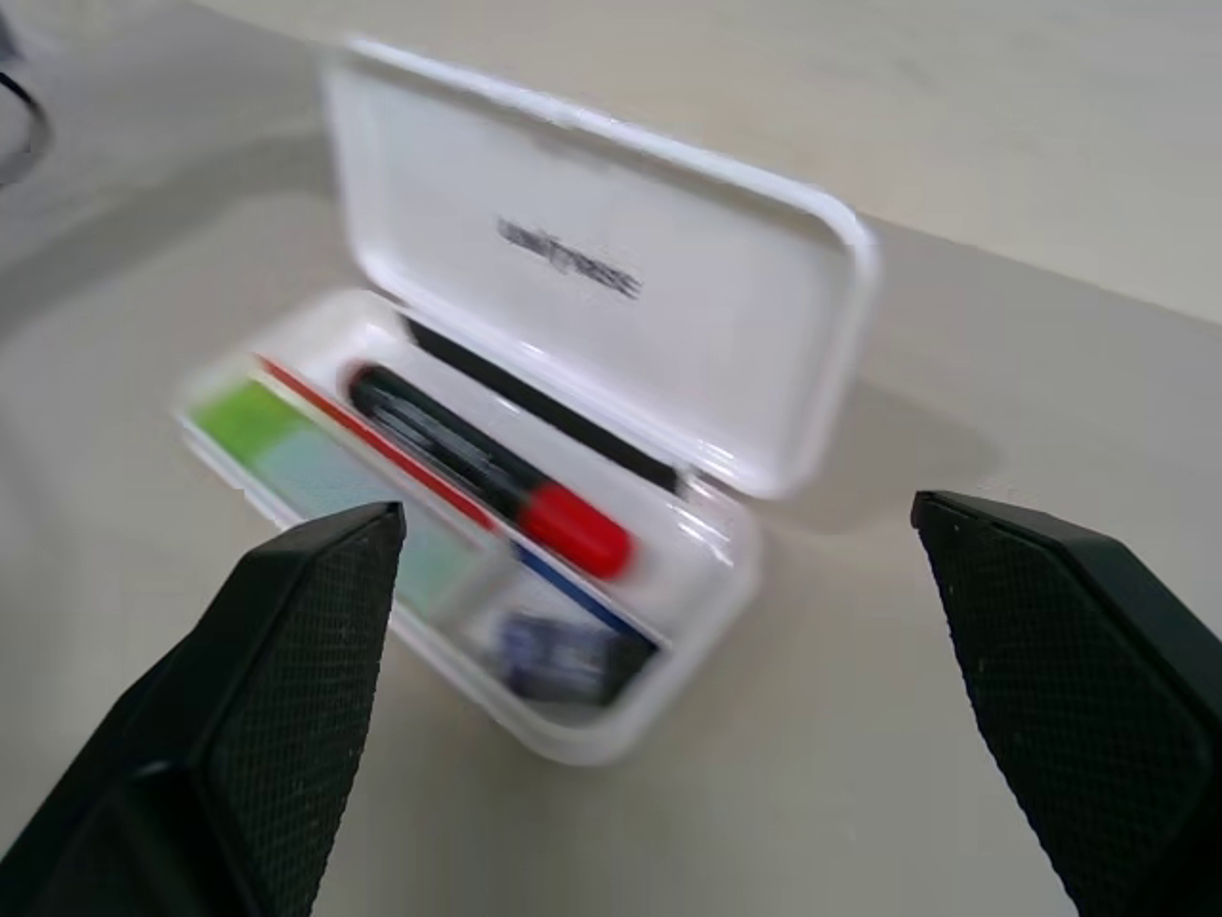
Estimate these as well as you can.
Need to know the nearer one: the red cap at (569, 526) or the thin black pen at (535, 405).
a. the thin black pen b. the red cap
b. the red cap
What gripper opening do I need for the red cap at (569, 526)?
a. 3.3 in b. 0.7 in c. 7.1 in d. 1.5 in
b. 0.7 in
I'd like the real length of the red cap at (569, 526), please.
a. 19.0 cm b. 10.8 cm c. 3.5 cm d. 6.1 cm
c. 3.5 cm
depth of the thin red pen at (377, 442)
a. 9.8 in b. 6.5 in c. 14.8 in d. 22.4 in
a. 9.8 in
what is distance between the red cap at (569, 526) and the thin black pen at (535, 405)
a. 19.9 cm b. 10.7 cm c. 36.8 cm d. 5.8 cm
d. 5.8 cm
